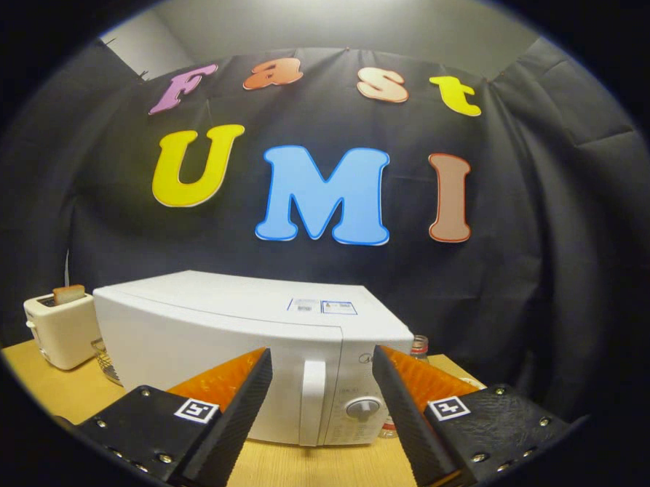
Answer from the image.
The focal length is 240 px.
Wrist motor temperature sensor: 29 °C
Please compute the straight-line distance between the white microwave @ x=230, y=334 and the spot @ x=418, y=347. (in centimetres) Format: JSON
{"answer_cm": 20.1}
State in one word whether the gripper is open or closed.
Open
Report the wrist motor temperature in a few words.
29 °C
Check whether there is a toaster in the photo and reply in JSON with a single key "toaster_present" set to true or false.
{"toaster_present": true}
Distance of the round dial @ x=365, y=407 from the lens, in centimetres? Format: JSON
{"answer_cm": 18.7}
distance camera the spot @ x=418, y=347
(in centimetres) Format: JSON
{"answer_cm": 23.1}
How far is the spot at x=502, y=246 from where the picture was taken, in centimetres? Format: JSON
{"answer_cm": 57.3}
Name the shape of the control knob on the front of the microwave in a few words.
Round, like a disc
